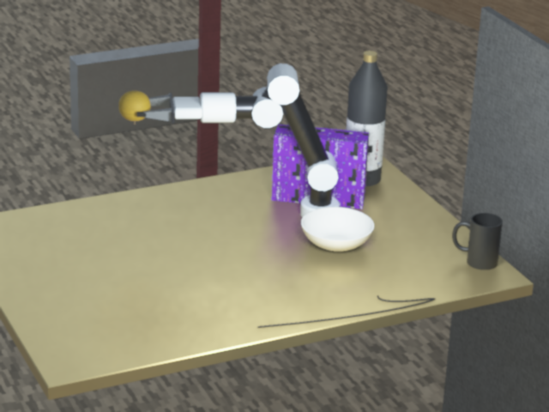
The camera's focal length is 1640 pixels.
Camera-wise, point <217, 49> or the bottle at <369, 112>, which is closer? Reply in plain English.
The closer one is the bottle at <369, 112>.
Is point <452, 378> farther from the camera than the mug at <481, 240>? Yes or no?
yes
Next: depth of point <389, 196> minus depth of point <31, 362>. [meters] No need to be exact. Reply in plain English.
Around 0.7 m, I think.
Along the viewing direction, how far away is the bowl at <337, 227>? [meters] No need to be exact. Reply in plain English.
That's 3.6 m.
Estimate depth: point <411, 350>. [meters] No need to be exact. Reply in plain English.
The camera is 4.8 m from point <411, 350>.
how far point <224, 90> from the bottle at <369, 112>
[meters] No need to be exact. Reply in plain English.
roughly 2.8 m
